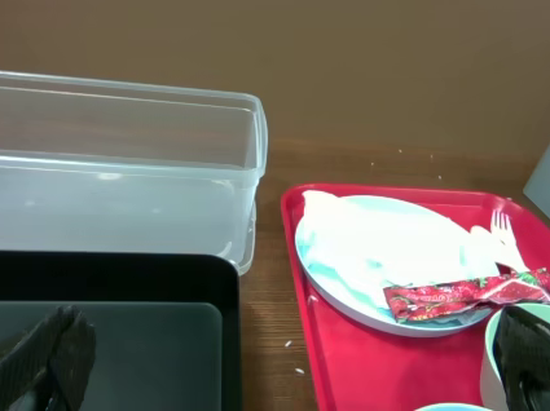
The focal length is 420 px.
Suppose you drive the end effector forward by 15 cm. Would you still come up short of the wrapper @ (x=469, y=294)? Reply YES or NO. YES
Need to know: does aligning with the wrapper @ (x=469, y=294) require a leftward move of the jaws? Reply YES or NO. NO
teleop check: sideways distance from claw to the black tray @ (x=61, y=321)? Relative to the jaws, the side-to-side position of the black tray @ (x=61, y=321) is 46 mm to the left.
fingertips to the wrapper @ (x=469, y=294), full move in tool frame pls Using the gripper's own axes, the move from the fingertips to the wrapper @ (x=469, y=294) is 141 mm to the right, 159 mm down and 192 mm forward.
